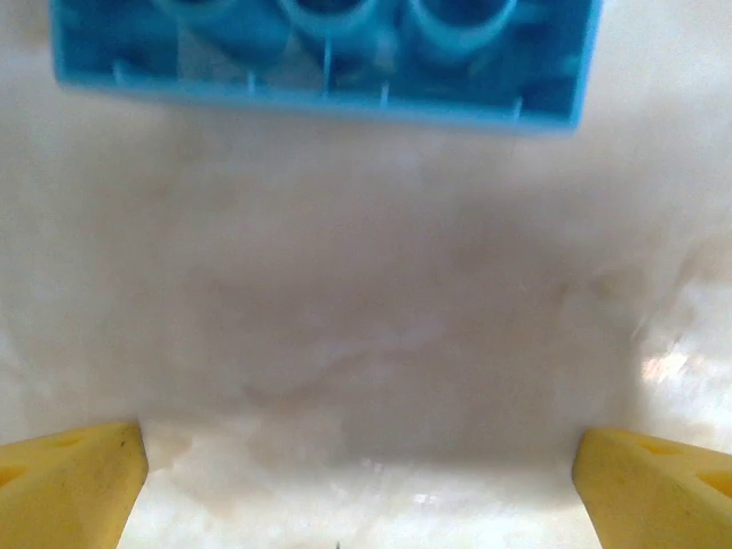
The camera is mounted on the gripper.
<question>In 3D, how far are the fingertips from the dropped blue lego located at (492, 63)? (in cm) Reply in plain English.</question>
<answer>Straight-line range from the fingertips to the dropped blue lego: 7 cm.</answer>
